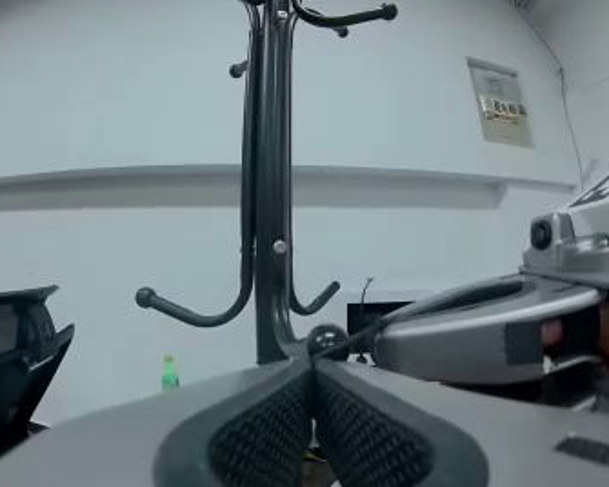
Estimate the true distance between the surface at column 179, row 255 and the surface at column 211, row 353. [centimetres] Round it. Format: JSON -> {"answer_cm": 47}
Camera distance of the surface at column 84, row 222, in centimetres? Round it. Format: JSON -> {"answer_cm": 114}
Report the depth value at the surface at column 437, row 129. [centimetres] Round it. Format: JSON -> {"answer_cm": 123}
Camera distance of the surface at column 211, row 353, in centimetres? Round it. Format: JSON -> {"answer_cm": 115}
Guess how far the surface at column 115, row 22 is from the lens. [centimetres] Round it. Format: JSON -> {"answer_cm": 108}
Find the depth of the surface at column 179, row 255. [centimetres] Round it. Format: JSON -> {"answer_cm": 119}
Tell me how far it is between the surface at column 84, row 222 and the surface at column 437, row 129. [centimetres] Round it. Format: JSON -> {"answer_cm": 182}
